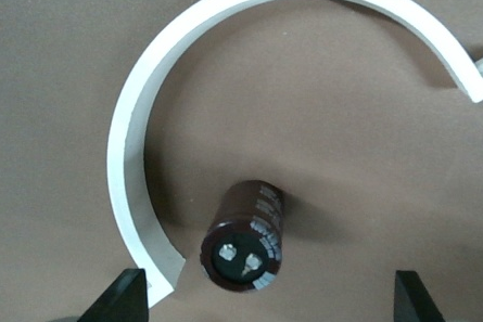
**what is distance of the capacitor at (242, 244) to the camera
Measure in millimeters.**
150

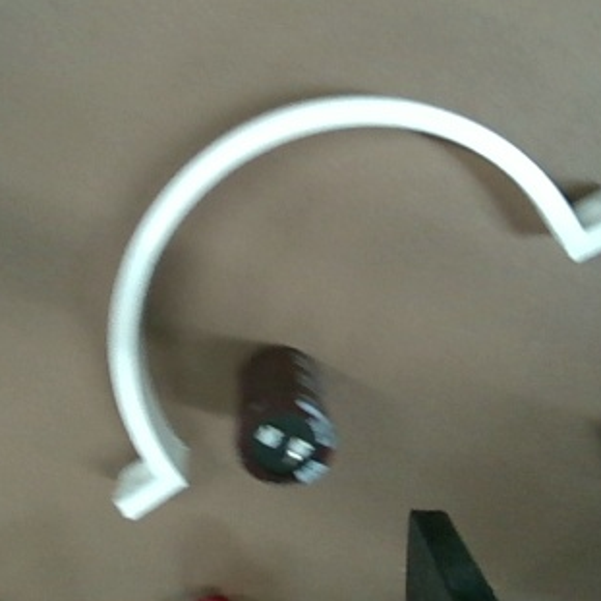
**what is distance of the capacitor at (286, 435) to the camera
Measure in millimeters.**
222

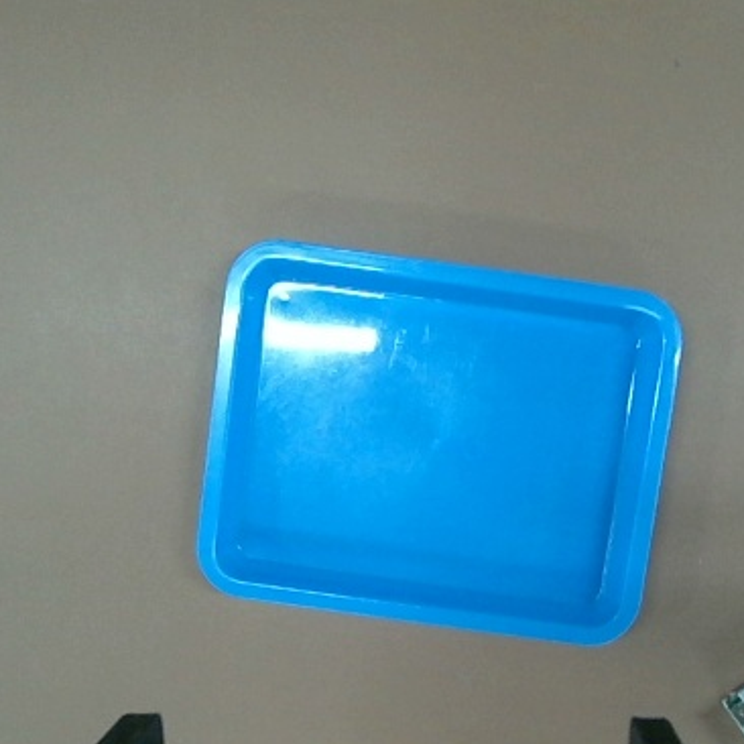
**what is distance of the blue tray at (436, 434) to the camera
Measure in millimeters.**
607

